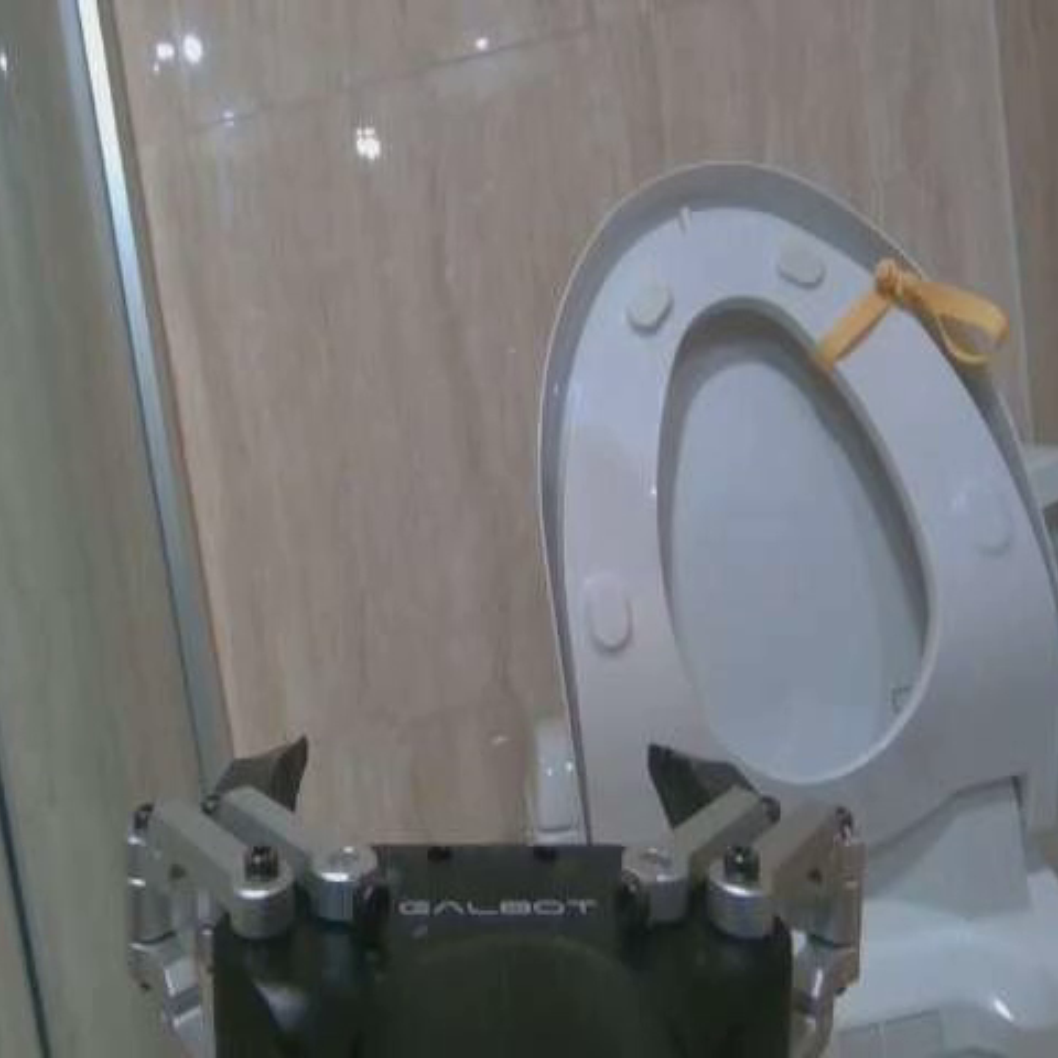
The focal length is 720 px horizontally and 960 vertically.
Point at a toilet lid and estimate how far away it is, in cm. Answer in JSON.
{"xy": [805, 571], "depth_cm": 60.0}
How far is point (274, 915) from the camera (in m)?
0.129
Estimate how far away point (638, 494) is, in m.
0.565
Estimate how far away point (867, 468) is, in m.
0.586
